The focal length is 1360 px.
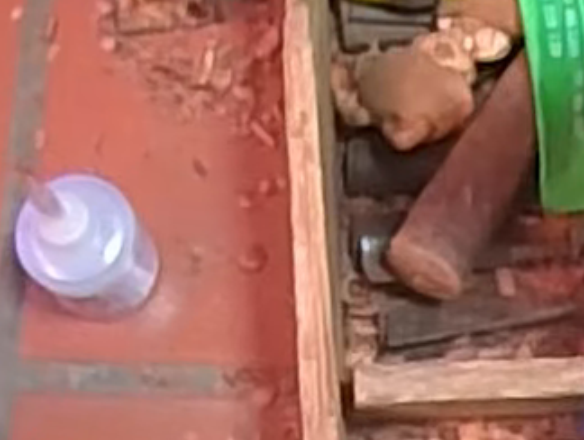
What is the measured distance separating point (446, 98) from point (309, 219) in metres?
0.066

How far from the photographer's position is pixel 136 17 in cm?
47.6

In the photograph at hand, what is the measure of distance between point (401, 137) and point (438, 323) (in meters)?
0.057

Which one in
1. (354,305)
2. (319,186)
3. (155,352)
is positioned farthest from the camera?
(155,352)

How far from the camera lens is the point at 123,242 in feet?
1.379

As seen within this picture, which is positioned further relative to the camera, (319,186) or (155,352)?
(155,352)

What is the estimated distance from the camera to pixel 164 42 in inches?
18.76

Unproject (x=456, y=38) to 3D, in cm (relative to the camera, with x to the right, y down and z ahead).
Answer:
(5.0, -5.5, 40.9)

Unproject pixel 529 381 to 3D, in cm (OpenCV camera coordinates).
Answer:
(6.1, 4.1, 34.7)

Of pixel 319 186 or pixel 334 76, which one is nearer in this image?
pixel 319 186

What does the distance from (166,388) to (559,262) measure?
135mm

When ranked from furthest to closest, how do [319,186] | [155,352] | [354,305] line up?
[155,352], [354,305], [319,186]

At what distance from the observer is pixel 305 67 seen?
0.359 metres

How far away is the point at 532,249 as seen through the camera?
41.6 cm

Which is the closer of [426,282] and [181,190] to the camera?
[426,282]

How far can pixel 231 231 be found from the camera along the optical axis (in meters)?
0.462

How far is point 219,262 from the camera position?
46.1 centimetres

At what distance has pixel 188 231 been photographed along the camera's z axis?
464 mm

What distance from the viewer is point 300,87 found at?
0.359 metres

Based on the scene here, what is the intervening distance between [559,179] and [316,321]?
0.307ft

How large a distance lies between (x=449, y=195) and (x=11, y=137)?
0.545 feet

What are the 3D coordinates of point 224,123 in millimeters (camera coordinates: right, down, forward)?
(-23, -33, 471)

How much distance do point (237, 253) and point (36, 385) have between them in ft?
0.255
